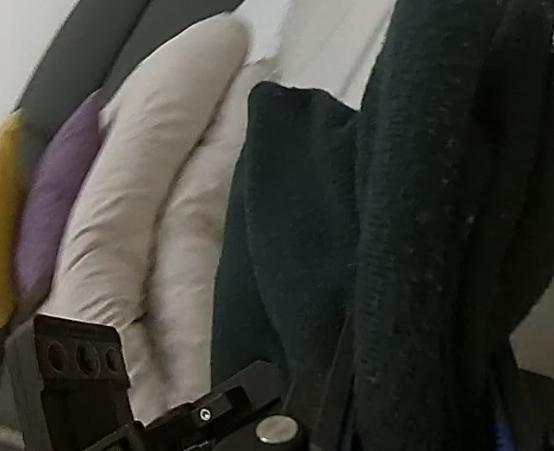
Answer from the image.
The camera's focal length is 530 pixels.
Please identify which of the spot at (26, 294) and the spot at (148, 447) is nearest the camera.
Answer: the spot at (148, 447)
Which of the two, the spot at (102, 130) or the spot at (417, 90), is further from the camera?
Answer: the spot at (102, 130)
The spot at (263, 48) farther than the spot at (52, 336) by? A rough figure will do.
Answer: 108 cm
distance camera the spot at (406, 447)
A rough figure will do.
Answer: 8 cm
